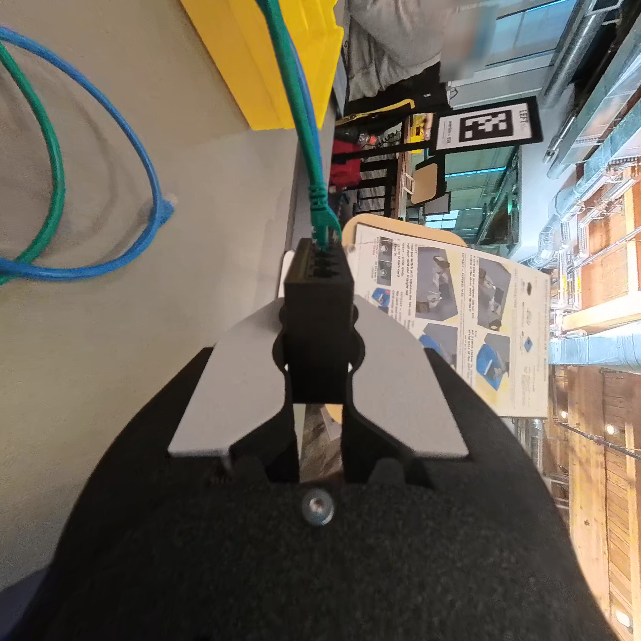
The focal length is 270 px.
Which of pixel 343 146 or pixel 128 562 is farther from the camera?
pixel 343 146

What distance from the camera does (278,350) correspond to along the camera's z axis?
0.315 ft

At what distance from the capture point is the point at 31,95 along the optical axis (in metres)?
0.161

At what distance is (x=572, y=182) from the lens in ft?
14.306

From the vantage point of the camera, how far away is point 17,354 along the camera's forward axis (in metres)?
0.171

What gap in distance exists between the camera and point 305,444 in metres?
2.381

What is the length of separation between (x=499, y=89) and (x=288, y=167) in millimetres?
6708

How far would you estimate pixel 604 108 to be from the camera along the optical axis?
3.249 meters

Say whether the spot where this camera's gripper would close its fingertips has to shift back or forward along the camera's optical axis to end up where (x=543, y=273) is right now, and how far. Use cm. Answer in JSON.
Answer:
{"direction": "forward", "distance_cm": 39.7}

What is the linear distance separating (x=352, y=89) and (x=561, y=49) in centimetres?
574.1

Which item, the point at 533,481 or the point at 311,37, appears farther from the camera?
the point at 311,37

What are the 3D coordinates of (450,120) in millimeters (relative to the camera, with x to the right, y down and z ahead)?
(461, -709, 951)

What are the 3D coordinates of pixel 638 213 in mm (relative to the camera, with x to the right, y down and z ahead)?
(3704, -1241, 3129)

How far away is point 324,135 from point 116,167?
1.822ft

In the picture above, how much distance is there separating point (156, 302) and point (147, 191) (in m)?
0.101

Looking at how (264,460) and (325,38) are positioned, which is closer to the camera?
(264,460)

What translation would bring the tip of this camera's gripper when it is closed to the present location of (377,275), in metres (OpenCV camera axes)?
(0.092, -0.063, 0.287)

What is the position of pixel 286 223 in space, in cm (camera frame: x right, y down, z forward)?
(-6.2, -17.7, 49.2)

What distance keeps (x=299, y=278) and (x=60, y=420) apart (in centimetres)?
22.4

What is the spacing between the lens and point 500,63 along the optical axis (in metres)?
4.642

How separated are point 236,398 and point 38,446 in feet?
0.690

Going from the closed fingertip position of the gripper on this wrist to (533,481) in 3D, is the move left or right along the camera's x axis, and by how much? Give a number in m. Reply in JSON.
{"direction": "right", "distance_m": 0.046}

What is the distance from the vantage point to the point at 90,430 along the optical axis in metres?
0.212

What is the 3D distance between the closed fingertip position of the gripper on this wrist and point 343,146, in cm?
204.6

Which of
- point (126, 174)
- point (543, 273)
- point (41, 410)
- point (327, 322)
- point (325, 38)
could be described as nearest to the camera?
point (327, 322)

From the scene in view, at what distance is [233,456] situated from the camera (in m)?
0.063

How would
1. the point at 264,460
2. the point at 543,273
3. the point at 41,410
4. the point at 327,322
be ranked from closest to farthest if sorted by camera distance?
the point at 264,460, the point at 327,322, the point at 41,410, the point at 543,273
